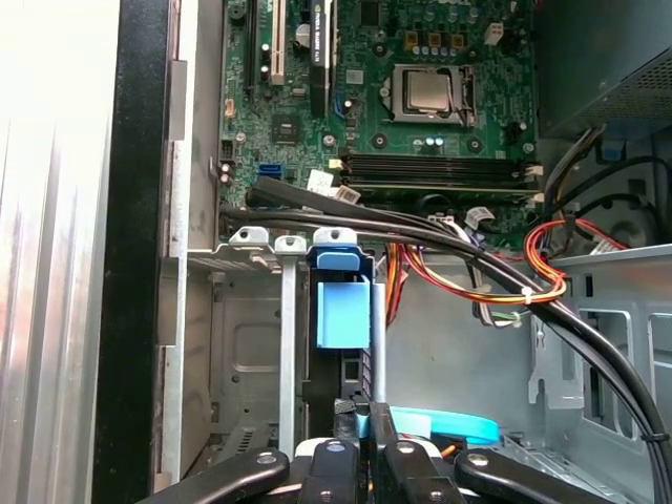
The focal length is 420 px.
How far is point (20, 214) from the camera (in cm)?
31.1
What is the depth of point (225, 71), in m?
0.31
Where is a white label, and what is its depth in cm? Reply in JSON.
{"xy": [479, 214], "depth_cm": 29.9}
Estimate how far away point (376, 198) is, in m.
0.29
